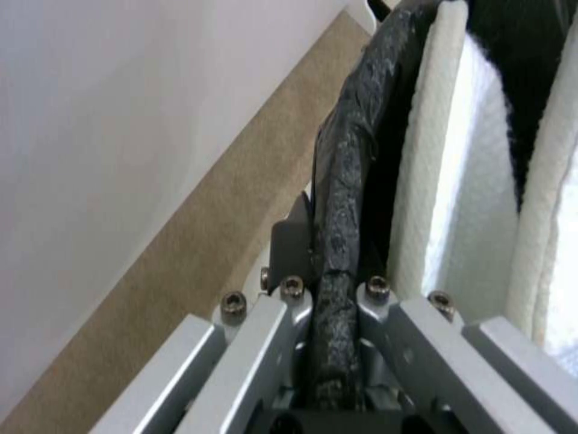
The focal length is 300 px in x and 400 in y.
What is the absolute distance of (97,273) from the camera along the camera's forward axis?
0.459 m

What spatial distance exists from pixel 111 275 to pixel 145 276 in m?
0.052

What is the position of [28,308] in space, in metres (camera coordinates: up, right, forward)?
(-0.089, -0.337, 0.383)

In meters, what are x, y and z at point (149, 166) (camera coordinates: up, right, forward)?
(0.060, -0.217, 0.464)

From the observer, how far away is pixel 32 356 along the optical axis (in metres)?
0.419

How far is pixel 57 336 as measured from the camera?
0.442 metres

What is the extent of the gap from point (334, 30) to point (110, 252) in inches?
35.39

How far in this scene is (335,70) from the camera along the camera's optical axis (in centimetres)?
95.4

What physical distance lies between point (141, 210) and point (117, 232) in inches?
1.78

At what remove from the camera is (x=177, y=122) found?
479mm

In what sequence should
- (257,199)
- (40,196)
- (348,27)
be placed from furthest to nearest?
(348,27)
(257,199)
(40,196)

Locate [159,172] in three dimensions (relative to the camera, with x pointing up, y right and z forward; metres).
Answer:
(0.056, -0.212, 0.488)

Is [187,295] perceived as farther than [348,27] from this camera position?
No

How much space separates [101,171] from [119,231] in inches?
3.89

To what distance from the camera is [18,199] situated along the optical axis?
31.7 centimetres

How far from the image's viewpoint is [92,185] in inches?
15.25

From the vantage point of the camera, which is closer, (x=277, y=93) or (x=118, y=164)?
(x=118, y=164)

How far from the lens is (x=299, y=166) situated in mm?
743

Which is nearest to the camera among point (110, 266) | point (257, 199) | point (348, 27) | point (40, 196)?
point (40, 196)

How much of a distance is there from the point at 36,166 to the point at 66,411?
281mm

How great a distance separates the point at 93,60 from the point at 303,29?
55.2cm

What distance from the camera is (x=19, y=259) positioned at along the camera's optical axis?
13.67 inches

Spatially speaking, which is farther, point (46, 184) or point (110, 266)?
point (110, 266)
